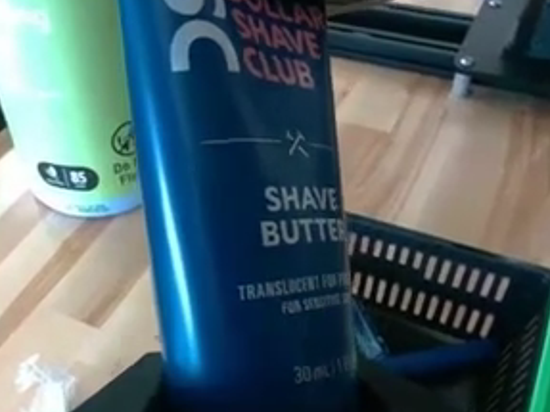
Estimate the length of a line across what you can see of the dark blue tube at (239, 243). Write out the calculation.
Real span ≈ 2.9 cm
Edge pixels: (151, 254), (345, 232)
Apparent span = sqrt((345 - 151)^2 + (254 - 232)^2) = 195 px
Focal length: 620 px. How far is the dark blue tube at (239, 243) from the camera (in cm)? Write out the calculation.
Distance = focal length * real span / apparent span = 620 * 2.9 / 195 = 9.2 cm
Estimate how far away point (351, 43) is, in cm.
52.5
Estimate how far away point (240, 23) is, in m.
0.085
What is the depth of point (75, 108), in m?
0.348
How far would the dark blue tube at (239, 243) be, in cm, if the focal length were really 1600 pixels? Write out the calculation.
Distance = focal length * real span / apparent span = 1600 * 2.9 / 195 = 23.8 cm
